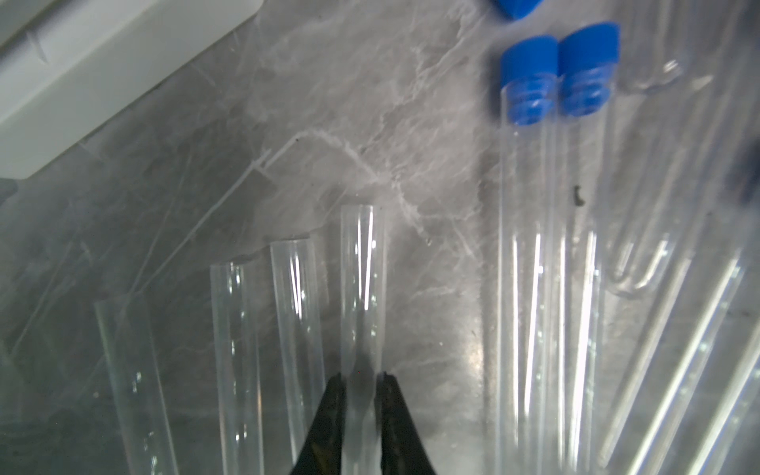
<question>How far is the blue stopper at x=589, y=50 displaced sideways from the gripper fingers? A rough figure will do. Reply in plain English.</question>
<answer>Something like 0.06 m right.</answer>
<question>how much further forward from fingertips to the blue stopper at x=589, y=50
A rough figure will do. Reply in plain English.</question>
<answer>Roughly 0.03 m ahead of the tips.</answer>
